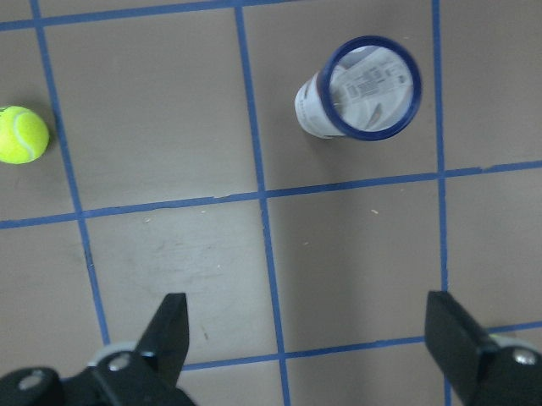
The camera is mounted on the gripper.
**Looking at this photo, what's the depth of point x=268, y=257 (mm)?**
Around 538 mm.

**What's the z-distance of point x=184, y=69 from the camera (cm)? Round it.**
Looks like 49 cm.

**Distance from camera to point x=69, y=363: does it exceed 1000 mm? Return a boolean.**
false

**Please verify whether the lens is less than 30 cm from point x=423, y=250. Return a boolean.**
false

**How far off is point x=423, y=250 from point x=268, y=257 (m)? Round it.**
It's about 0.21 m.

